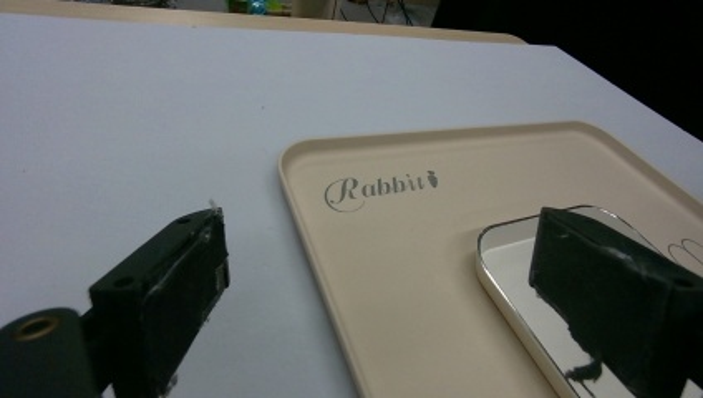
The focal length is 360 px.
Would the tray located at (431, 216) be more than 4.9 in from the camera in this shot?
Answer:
Yes.
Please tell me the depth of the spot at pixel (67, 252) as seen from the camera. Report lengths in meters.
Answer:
0.190 m.
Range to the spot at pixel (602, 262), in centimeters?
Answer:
It's about 7.4 cm away.
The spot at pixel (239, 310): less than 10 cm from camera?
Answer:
No.
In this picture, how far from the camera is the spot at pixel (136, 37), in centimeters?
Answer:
Depth: 34.5 cm.
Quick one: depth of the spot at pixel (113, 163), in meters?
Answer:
I'd say 0.236 m.
